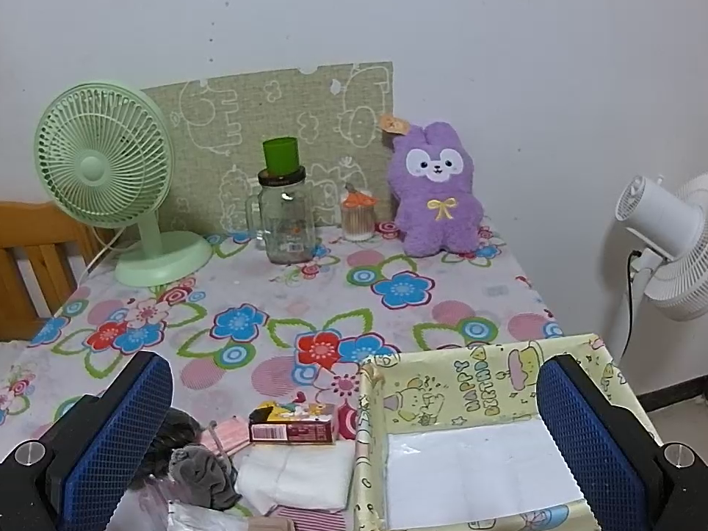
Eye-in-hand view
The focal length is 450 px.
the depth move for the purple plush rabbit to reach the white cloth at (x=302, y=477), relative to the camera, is closer
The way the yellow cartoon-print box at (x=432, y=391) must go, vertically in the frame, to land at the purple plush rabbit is up.
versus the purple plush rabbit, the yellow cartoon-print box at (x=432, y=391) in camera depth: closer
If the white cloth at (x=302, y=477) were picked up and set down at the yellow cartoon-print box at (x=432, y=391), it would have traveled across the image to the right.
